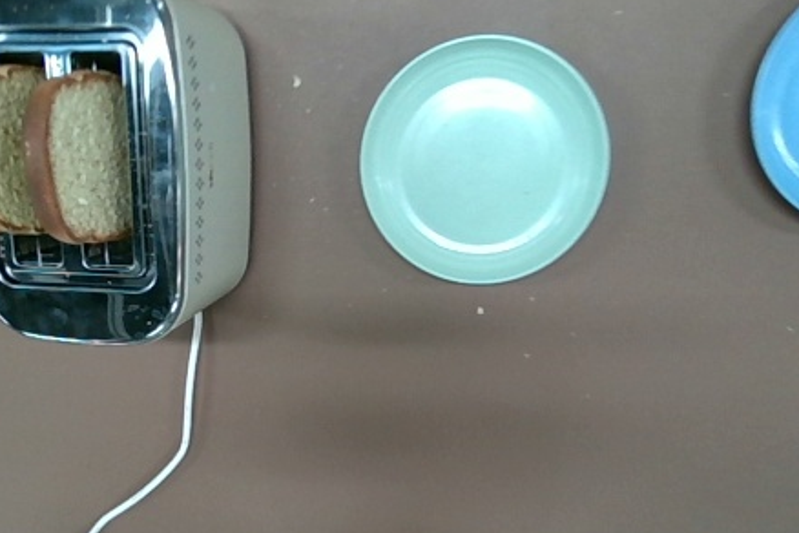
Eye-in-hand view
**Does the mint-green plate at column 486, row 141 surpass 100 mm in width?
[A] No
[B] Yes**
[B] Yes

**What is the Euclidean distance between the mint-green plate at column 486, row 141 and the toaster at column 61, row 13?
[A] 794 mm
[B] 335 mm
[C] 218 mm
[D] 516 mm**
[B] 335 mm

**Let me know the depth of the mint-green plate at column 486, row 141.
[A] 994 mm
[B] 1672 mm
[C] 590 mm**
[C] 590 mm

